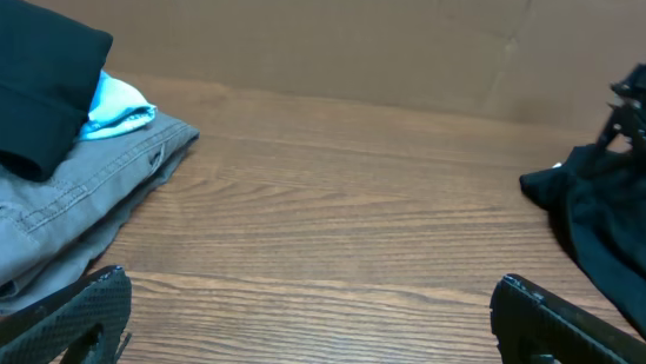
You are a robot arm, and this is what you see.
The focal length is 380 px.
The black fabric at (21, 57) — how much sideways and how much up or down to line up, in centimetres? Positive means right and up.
-21.9, 1.2
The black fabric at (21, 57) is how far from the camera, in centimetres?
28.3
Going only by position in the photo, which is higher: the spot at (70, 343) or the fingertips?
the fingertips
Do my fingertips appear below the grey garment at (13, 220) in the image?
yes
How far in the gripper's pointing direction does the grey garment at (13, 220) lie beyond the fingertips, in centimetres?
10.5
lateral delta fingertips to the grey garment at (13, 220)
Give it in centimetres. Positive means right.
-17.1
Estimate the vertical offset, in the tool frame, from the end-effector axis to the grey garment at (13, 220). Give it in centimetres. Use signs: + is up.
-5.7
